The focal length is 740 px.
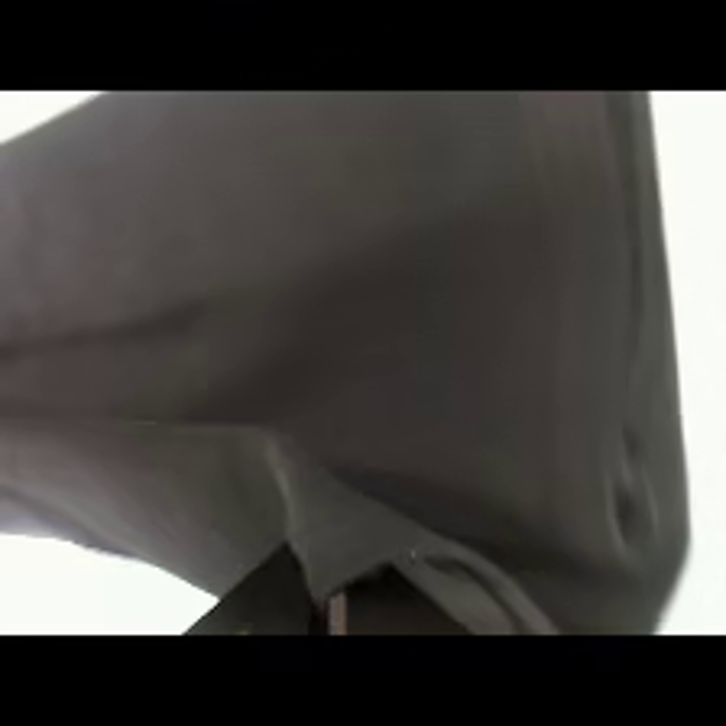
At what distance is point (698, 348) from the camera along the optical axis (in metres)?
0.19

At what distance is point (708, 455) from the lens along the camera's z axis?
19.1cm

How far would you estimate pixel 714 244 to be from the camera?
0.576ft

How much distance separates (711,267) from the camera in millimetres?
178

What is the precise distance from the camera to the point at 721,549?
19.9 cm

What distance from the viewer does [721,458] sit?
0.621 feet
